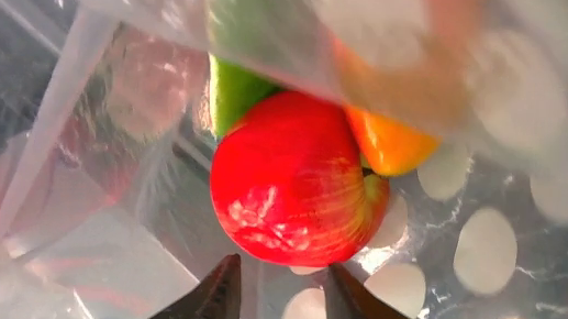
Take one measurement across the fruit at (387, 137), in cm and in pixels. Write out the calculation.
Real span ≈ 1.9 cm
Endpoints: (374, 169), (395, 120)
Span in the image = √((395 - 374)² + (169 - 120)²) = 53 px
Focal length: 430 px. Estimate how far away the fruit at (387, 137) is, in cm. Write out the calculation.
Depth = focal length · real span / span in the image = 430 · 1.9 / 53 = 15.4 cm
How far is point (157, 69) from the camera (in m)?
0.313
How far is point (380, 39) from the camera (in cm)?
15.8
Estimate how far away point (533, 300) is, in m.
0.237
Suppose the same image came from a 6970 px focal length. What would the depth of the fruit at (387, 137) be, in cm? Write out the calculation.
Depth = focal length · real span / span in the image = 6970 · 1.9 / 53 = 249.9 cm
